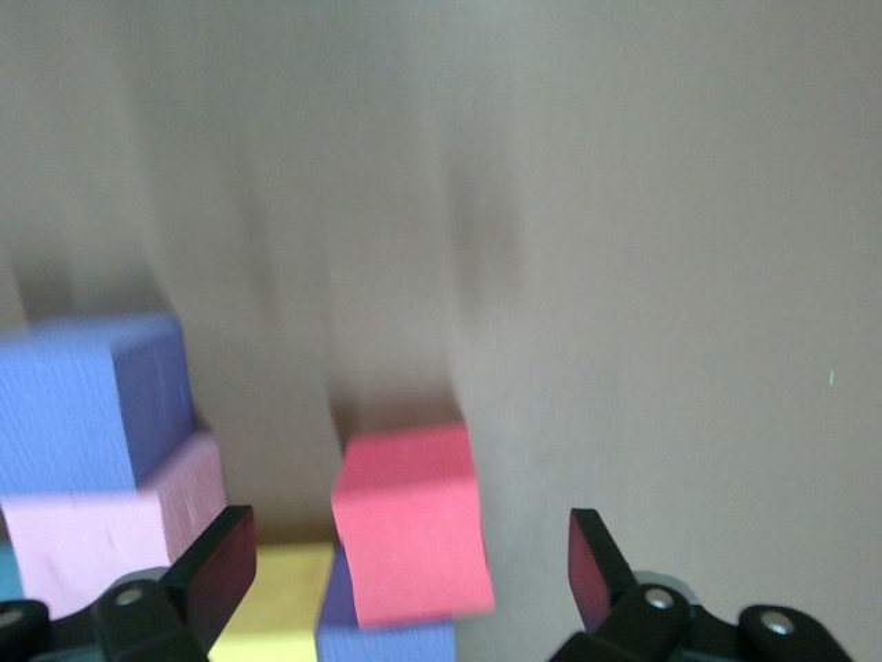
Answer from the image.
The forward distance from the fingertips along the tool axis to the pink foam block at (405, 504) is 4 centimetres.
